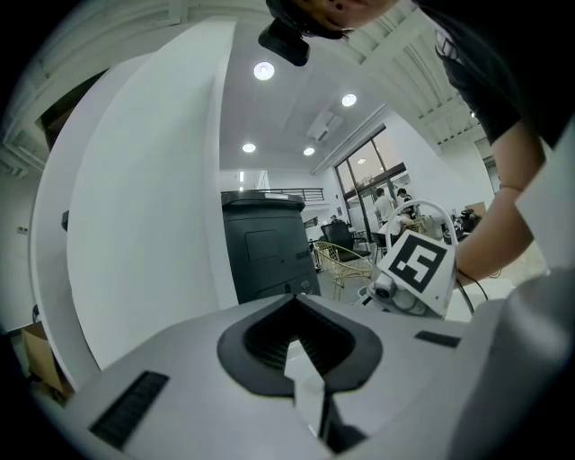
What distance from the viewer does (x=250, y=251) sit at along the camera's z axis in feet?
1.784

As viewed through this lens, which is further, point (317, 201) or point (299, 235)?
point (317, 201)

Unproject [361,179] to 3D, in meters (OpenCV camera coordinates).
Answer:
(3.124, -2.184, 5.338)

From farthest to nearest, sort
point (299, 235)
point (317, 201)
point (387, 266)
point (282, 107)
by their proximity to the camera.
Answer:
point (317, 201) > point (282, 107) > point (299, 235) > point (387, 266)

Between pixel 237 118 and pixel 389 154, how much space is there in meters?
5.389

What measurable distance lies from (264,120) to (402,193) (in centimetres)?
481.5

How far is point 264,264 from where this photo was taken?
0.565 m

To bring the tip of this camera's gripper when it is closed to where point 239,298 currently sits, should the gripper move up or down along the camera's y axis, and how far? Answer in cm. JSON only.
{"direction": "down", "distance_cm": 22.1}

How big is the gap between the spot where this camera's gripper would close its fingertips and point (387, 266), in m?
0.130

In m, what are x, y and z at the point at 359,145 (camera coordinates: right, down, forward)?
(2.960, -3.536, 4.866)

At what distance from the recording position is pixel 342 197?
640.0 cm

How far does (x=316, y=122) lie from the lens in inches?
164.08

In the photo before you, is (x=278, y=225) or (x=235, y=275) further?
(x=278, y=225)

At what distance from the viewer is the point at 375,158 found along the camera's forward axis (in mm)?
4483

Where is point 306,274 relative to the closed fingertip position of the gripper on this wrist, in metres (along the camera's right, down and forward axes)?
(0.083, 0.190, 0.595)

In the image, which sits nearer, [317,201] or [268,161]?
[268,161]

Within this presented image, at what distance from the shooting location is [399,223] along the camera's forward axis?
208.9 cm

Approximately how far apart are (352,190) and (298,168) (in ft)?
9.560

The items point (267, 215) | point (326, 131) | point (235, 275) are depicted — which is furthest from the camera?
point (326, 131)

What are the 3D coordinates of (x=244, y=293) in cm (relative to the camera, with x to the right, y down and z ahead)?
(-18.0, 25.6, 49.7)

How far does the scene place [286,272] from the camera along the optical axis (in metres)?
0.623

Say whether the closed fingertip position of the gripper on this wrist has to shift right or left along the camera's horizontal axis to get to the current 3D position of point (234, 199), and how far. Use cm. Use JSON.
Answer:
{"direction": "left", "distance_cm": 22.3}

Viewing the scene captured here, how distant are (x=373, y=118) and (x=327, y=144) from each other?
226.2 cm

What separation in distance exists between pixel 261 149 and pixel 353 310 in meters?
6.259

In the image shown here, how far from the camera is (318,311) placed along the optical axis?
0.251ft

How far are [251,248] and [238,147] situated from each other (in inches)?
223.35

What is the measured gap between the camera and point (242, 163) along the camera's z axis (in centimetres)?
566.8
